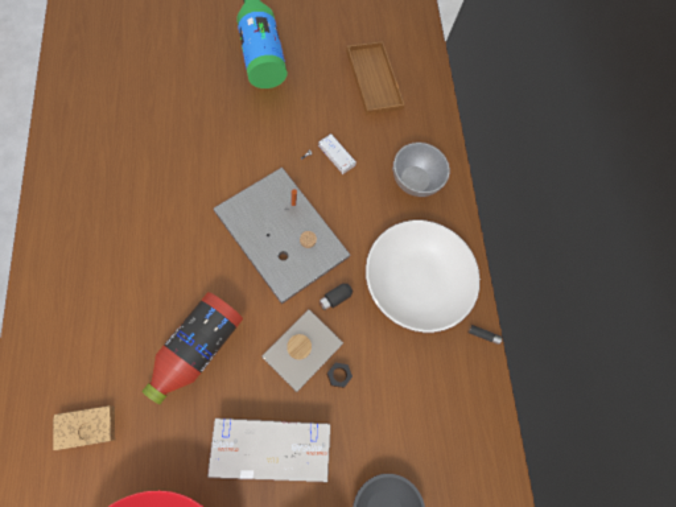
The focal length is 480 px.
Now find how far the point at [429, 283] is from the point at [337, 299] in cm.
15.4cm
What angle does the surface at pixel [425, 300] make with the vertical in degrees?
89 degrees
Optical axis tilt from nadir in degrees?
20 degrees
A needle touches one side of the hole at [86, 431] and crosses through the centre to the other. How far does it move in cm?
2.2cm
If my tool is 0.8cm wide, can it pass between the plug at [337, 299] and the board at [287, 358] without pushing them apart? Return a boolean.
True
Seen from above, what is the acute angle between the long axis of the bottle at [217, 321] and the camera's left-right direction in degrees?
55 degrees
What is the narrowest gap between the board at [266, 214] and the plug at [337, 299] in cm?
2.7cm
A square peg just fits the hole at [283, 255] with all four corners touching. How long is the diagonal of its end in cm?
1.6cm
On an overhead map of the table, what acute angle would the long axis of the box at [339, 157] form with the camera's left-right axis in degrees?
51 degrees
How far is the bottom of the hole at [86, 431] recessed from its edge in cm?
0.5cm
